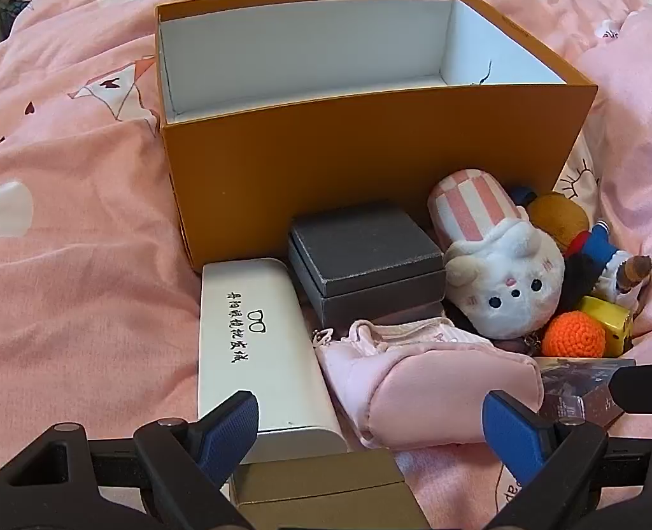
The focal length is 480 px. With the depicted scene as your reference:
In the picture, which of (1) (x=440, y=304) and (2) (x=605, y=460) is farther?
(1) (x=440, y=304)

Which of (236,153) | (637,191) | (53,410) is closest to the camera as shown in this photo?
(53,410)

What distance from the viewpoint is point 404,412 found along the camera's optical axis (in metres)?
0.181

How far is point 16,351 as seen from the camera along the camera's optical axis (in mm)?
160

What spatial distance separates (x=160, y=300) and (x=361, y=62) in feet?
0.874

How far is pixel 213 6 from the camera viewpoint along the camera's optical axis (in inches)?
11.98

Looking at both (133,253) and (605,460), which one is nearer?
(605,460)

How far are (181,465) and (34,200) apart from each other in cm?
21.5

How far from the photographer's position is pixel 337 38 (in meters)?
0.355

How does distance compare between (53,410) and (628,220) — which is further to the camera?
(628,220)

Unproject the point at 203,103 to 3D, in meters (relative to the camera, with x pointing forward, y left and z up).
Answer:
(0.365, 0.103, 0.133)

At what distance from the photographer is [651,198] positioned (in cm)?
26.3

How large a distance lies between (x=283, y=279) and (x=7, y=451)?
0.515 ft

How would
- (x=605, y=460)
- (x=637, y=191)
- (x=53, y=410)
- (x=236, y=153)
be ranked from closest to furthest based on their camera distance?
(x=605, y=460) < (x=53, y=410) < (x=236, y=153) < (x=637, y=191)

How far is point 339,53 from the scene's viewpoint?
14.36 inches

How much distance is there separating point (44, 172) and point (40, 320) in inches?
4.53

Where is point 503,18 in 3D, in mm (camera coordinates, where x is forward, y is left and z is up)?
(307, -133, 191)

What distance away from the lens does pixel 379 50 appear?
1.213ft

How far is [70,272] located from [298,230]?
0.115m

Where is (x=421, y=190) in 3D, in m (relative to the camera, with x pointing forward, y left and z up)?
(0.255, -0.053, 0.042)

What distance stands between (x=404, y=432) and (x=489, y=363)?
0.149ft

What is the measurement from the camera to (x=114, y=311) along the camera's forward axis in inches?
8.14

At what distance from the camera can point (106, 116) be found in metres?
0.296
